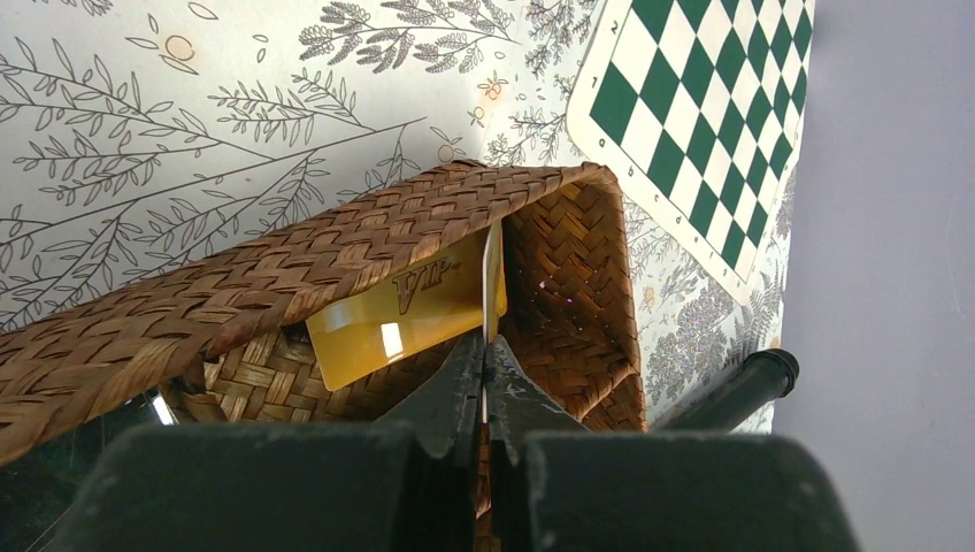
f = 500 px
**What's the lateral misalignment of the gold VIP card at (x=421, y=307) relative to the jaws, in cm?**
2.6 cm to the left

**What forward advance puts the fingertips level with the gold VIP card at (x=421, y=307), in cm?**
3.9 cm

